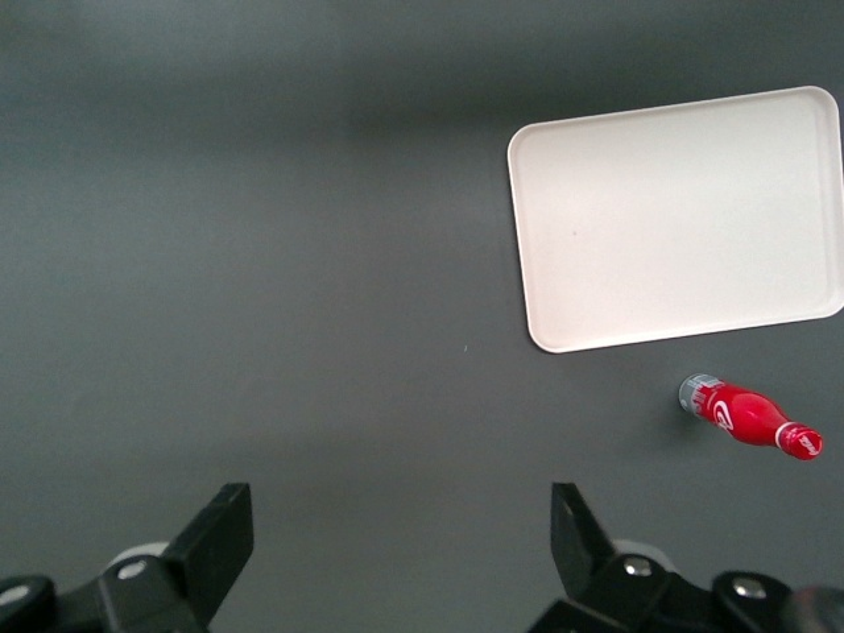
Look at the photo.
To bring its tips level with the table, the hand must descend forty-five centimetres.
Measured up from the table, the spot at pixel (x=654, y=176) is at zero centimetres.
